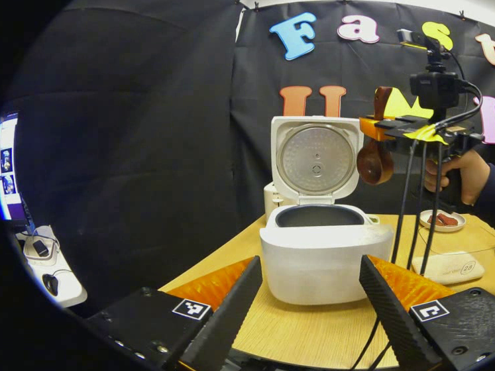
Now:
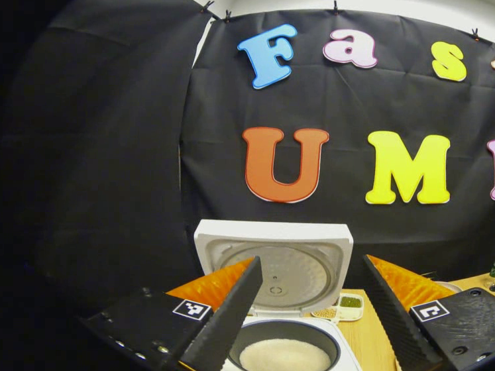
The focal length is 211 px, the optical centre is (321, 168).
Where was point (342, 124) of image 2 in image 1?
[355, 83]
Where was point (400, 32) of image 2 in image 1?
[396, 16]
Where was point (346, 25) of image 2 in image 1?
[354, 11]
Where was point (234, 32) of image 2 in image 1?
[264, 19]
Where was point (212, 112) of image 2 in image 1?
[252, 78]
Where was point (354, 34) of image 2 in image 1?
[360, 18]
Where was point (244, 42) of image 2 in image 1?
[274, 26]
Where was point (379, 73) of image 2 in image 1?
[381, 46]
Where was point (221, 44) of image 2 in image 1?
[255, 28]
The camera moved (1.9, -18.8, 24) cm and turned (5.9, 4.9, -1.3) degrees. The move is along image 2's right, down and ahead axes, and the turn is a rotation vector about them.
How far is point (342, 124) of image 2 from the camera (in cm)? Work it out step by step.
In image 1: (355, 83)
Lens distortion: too large to triangulate
Depth ≈ 78.8 cm
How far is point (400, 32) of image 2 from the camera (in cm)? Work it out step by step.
In image 1: (396, 16)
Lens distortion: too large to triangulate
Depth ≈ 79.1 cm
